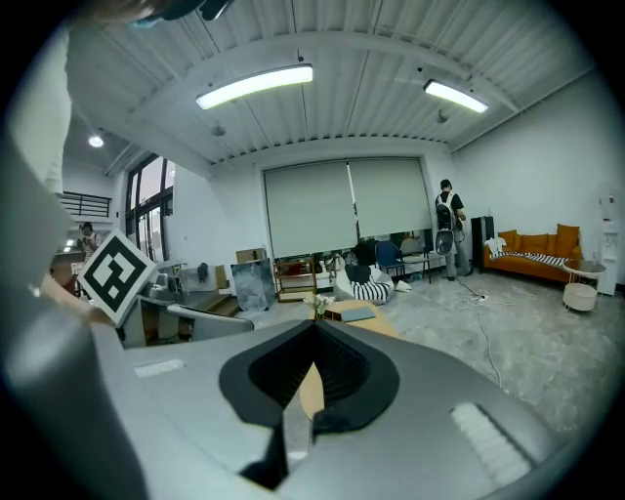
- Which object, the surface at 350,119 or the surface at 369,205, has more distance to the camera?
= surface at 369,205
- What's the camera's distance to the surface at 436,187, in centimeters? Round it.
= 233
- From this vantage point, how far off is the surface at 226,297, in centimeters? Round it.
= 232
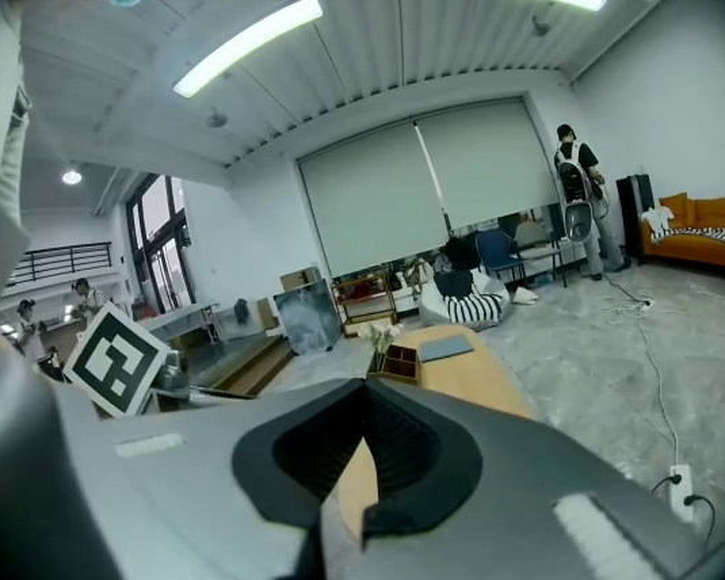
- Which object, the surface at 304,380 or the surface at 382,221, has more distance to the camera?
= surface at 382,221
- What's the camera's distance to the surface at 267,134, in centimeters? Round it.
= 214
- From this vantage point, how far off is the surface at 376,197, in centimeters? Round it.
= 245
